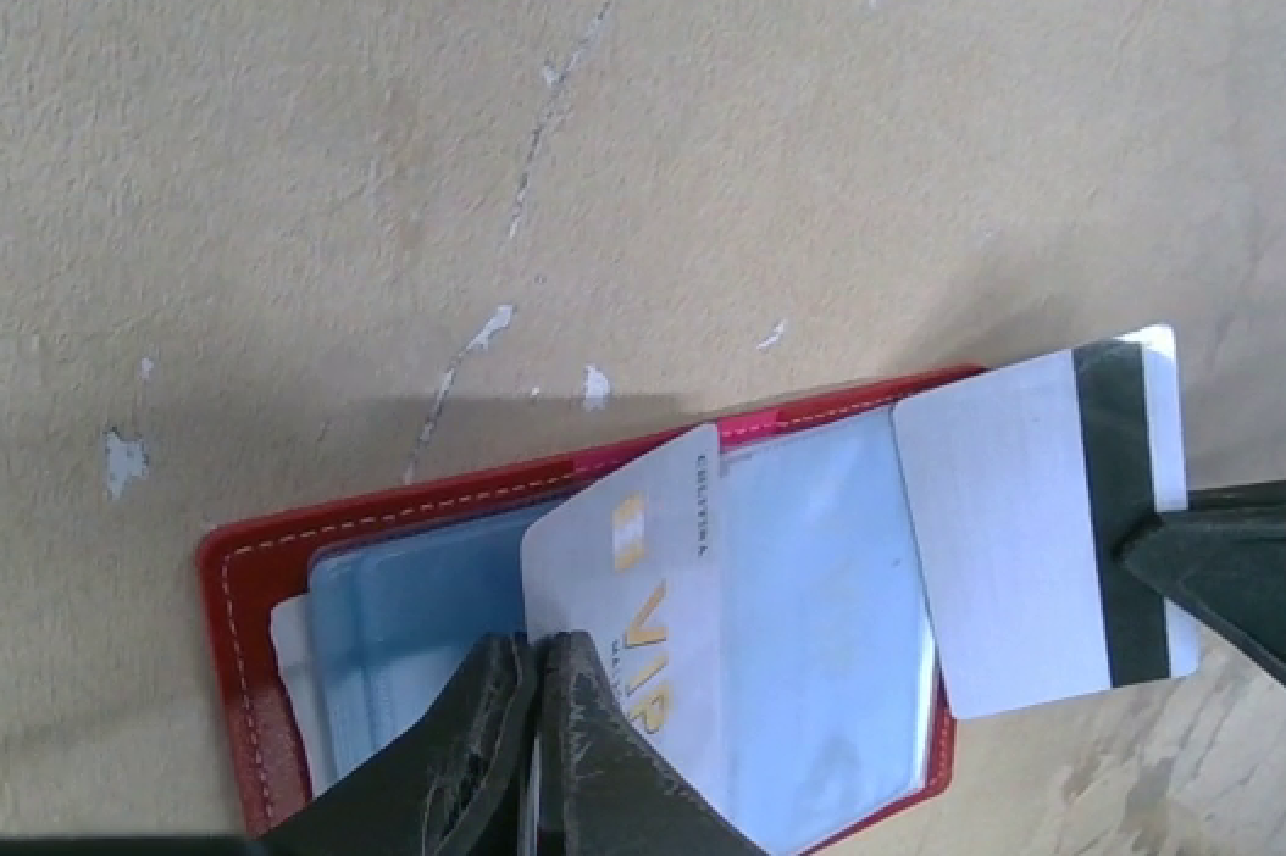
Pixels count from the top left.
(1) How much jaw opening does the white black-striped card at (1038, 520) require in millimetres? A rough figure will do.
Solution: Best guess: 53 mm.
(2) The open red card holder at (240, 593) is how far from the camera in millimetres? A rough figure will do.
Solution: I'd estimate 145 mm.
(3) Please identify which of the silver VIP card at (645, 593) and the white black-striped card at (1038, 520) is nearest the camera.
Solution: The silver VIP card is the nearer one.
